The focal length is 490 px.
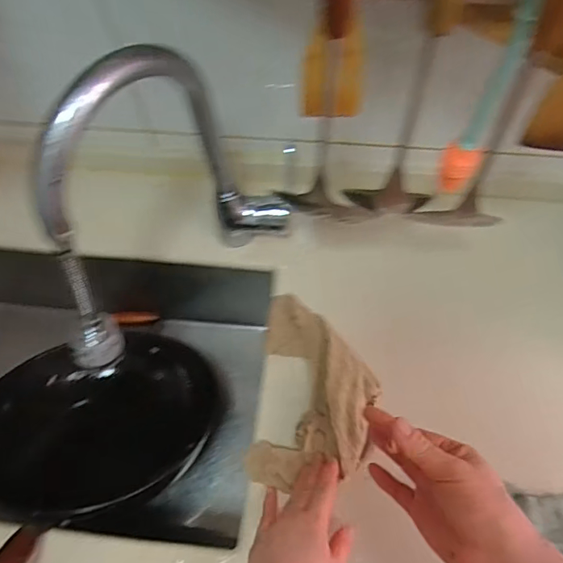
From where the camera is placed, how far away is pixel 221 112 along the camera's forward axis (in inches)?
27.08

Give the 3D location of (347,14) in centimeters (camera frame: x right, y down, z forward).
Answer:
(4.2, -16.9, 31.2)

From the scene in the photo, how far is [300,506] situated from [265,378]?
0.153 meters

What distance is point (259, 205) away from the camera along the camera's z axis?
24.12 inches

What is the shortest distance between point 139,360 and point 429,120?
0.540 metres

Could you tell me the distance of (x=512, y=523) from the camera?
0.333m

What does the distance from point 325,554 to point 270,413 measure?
0.173 meters

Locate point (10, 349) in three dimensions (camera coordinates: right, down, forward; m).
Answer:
(-0.562, 0.141, 1.022)

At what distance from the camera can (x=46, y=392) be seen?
694mm

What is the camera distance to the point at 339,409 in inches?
21.18

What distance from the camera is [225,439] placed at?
81.6 centimetres

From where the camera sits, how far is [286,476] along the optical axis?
0.530m

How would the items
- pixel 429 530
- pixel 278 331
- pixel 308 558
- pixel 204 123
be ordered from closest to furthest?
1. pixel 429 530
2. pixel 308 558
3. pixel 204 123
4. pixel 278 331

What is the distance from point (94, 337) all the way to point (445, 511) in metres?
0.360

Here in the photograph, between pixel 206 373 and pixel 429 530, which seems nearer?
pixel 429 530

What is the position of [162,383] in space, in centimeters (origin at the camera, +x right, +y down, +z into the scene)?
(-18.4, 15.8, 76.3)

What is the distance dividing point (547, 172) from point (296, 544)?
0.563 meters

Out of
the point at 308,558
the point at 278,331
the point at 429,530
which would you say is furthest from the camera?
the point at 278,331

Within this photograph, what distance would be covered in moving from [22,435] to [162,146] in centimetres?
42.7

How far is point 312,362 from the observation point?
0.583m

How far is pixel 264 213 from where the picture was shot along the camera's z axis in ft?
2.030

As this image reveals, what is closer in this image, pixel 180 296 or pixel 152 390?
pixel 152 390

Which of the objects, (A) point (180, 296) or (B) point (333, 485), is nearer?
(B) point (333, 485)
